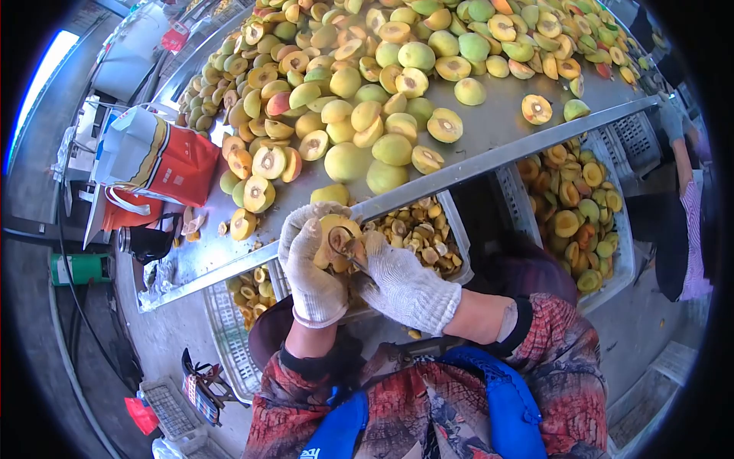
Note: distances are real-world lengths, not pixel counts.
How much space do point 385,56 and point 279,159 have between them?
0.281m

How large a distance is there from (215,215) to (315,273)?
419mm

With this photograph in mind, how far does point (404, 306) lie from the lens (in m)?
0.225

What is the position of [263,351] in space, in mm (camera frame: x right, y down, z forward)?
(-162, 206, 325)

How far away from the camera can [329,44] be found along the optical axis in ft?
1.317

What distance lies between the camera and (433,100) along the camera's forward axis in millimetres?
388

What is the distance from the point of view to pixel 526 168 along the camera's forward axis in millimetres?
453

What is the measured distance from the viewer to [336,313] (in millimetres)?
237

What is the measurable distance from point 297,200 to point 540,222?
0.565 meters

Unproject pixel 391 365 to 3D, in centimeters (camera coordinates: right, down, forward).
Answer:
(5.5, 25.0, 37.1)

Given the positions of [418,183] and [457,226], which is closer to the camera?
[418,183]

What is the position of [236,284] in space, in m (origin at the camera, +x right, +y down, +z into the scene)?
(-0.467, 0.213, 0.768)

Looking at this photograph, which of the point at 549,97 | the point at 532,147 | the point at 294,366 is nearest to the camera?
the point at 294,366

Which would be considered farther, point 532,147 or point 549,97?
point 549,97

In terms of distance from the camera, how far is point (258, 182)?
401 mm

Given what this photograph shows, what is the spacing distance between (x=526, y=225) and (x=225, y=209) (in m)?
0.697

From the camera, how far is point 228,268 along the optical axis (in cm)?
39.5

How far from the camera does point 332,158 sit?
1.220 feet

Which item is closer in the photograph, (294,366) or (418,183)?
(294,366)

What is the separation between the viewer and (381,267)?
23.5 centimetres

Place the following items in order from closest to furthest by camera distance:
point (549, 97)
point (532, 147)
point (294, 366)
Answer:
point (294, 366) < point (532, 147) < point (549, 97)

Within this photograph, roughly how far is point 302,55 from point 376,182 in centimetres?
35.6

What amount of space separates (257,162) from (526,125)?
0.511 meters
